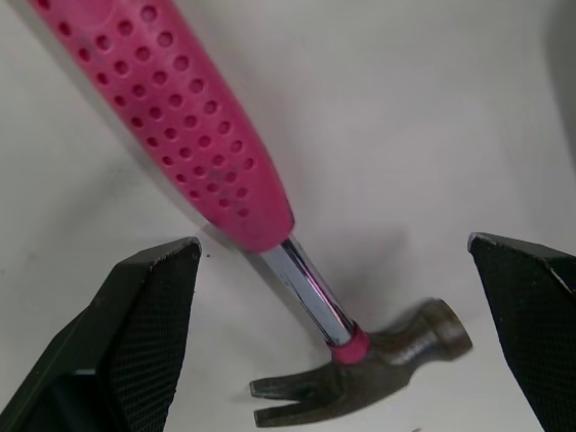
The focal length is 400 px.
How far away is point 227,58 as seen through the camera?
85 millimetres

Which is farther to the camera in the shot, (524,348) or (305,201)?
(305,201)

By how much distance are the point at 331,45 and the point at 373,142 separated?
0.026 meters

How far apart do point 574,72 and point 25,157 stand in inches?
5.27

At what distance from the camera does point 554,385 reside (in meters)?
0.068

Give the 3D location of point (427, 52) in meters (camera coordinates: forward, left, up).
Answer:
(0.094, -0.033, 0.039)

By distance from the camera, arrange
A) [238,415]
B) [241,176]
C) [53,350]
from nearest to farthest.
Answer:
[53,350] < [241,176] < [238,415]

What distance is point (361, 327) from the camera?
13.1 centimetres

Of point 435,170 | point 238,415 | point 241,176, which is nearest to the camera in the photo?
point 241,176

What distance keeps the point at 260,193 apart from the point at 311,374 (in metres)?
0.073

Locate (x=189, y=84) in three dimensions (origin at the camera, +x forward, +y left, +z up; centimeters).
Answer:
(7.7, 1.9, 2.5)

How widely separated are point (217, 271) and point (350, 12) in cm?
7.2

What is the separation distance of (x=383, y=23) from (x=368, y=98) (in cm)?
1.7

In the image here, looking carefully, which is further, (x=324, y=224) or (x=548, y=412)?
(x=324, y=224)

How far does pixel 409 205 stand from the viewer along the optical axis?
0.113 m

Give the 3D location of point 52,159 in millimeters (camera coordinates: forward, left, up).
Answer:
(88, 51, 12)

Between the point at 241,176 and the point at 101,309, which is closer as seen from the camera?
the point at 101,309

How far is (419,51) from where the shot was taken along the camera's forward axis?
0.094 meters

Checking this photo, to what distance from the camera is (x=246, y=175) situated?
88 millimetres

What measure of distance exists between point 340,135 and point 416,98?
2.1 centimetres

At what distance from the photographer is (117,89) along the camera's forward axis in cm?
7.7

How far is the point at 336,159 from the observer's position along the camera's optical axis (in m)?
0.102

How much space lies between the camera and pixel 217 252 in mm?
107
